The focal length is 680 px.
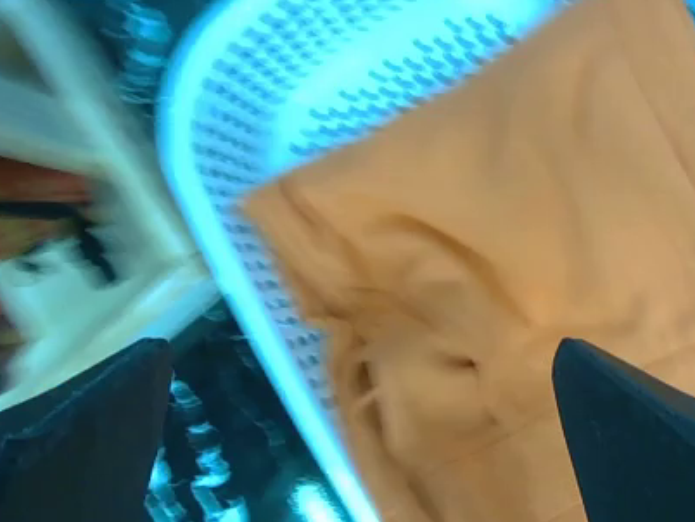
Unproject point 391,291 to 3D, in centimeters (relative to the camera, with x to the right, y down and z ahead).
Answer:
(2.4, 1.6, 35.7)

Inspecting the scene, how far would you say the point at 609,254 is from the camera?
0.30m

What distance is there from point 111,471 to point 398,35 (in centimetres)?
34.2

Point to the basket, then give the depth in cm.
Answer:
(241, 71), 37.3 cm

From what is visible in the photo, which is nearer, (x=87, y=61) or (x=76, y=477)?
(x=76, y=477)

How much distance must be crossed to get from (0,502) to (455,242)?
27.4 cm

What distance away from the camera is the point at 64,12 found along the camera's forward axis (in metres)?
0.47

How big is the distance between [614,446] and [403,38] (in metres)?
0.33

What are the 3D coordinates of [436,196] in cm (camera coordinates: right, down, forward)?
(4.4, -3.1, 32.9)

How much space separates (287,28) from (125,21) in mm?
159

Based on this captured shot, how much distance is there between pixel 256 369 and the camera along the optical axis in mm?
428

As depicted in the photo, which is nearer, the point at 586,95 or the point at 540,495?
the point at 586,95

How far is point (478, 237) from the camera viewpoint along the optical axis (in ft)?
1.08

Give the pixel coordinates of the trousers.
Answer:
(550, 296)

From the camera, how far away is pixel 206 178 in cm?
36.1

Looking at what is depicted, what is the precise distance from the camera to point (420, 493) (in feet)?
1.00

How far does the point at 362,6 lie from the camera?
0.38 metres

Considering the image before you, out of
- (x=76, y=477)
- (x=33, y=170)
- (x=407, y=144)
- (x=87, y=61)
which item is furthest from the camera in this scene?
(x=87, y=61)

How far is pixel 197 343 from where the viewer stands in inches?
17.29
